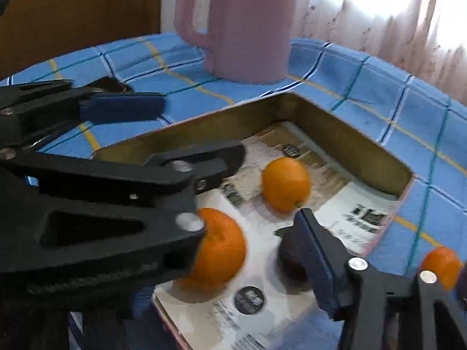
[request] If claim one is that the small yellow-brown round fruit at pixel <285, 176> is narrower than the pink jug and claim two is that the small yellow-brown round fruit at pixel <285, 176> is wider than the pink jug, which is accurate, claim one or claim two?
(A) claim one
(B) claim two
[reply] A
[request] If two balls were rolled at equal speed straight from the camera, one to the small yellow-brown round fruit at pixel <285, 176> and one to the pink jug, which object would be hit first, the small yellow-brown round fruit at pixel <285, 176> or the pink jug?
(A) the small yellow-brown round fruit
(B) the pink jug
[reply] A
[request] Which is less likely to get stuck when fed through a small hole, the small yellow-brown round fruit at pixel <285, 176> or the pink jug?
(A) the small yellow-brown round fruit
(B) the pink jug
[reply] A
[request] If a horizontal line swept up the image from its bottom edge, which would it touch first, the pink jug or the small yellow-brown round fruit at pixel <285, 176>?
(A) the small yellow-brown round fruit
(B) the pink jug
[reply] A
